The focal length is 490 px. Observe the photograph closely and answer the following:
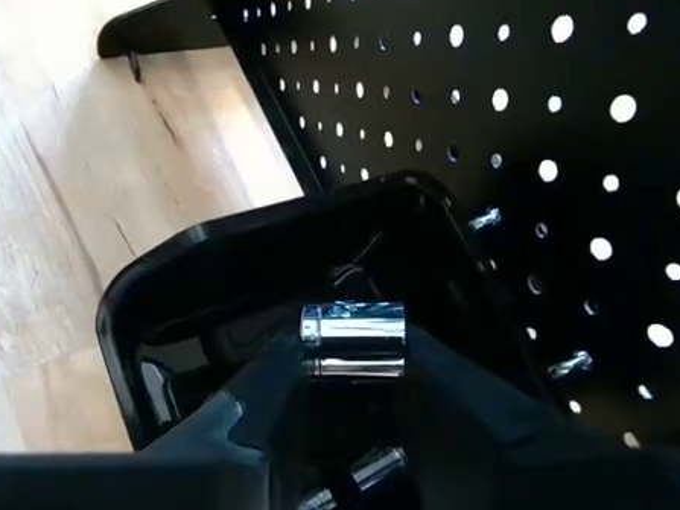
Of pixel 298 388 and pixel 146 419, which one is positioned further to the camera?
pixel 146 419

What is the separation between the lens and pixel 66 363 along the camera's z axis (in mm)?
194

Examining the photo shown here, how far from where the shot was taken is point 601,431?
0.492 ft

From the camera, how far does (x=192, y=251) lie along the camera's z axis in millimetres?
125

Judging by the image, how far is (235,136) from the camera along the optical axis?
0.908 ft

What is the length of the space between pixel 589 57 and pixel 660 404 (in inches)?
3.57

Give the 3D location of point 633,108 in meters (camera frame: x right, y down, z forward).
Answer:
(0.067, -0.034, 0.118)

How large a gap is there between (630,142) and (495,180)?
4.2 cm

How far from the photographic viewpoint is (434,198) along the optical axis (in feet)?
0.537

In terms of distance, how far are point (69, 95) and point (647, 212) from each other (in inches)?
10.22

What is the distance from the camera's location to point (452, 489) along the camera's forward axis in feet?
0.240

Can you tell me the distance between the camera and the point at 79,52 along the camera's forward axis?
262mm

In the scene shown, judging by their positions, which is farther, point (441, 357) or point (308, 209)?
point (308, 209)

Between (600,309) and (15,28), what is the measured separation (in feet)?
0.998

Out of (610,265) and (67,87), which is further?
(67,87)

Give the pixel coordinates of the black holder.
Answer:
(206, 317)

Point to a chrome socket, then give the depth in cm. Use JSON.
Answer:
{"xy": [353, 341], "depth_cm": 9.6}

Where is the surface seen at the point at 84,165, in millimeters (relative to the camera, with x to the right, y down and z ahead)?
(-126, -44, 235)

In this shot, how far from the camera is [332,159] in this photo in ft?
0.776
